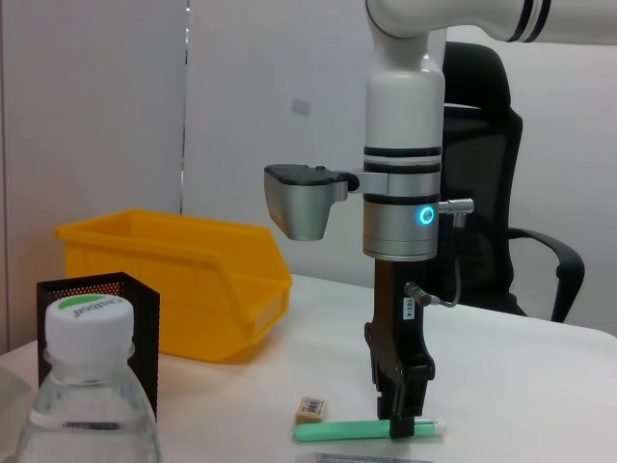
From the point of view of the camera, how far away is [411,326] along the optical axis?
44.2cm

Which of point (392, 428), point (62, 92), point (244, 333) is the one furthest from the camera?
point (62, 92)

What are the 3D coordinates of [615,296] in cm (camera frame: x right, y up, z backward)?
(124.6, -24.9, -235.6)

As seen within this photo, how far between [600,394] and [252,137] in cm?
60.0

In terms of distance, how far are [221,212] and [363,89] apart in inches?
12.06

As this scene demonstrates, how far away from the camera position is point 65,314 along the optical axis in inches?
8.58

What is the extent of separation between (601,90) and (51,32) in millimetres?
2110

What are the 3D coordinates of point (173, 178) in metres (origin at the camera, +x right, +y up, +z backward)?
(-0.207, 0.089, -0.947)

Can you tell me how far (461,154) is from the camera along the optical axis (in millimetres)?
1872

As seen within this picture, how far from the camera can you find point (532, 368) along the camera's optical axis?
0.640 m

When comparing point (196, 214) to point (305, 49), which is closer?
point (305, 49)

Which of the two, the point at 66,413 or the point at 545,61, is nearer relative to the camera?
the point at 66,413

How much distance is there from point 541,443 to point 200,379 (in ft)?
0.999

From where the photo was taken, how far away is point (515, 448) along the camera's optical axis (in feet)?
1.583

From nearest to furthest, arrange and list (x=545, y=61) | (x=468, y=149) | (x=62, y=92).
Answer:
(x=62, y=92), (x=468, y=149), (x=545, y=61)

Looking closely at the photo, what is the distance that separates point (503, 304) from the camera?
1770 mm

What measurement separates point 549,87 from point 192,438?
216.7cm

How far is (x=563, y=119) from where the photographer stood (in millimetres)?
2251

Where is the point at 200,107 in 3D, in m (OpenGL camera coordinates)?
(-0.164, 0.204, -0.951)

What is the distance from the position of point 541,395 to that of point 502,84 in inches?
57.00

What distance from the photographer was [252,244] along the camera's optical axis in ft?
2.223

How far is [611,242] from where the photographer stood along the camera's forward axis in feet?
7.600

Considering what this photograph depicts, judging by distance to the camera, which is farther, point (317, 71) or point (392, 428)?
point (317, 71)
